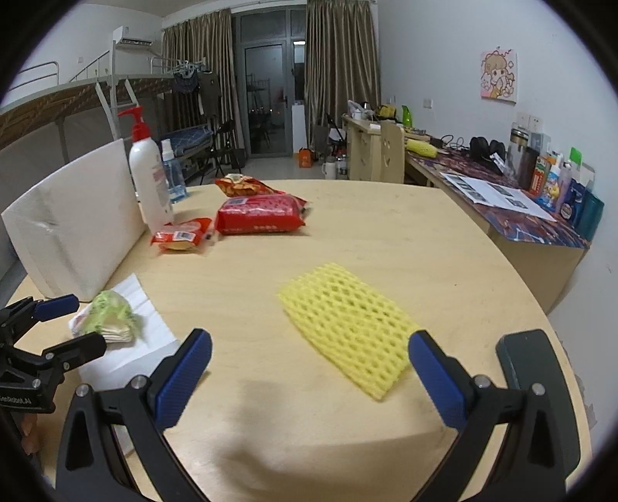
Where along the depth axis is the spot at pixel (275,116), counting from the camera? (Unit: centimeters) About 306.1cm
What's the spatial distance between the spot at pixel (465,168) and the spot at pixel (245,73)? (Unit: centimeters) About 352.7cm
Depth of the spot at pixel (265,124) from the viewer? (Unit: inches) About 123.6in
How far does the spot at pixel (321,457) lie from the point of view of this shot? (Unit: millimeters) About 105mm
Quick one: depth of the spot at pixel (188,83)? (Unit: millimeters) About 1828mm
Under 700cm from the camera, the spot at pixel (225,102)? Yes
